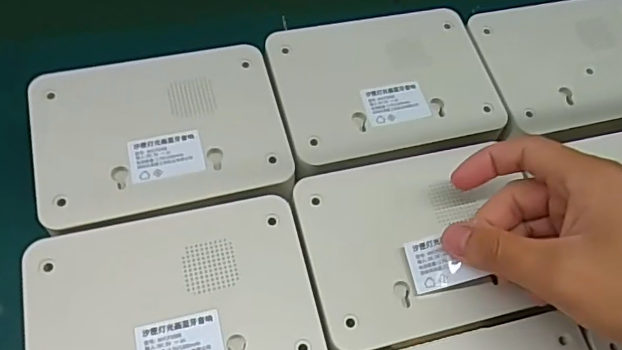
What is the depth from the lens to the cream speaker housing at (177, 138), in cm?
30.7
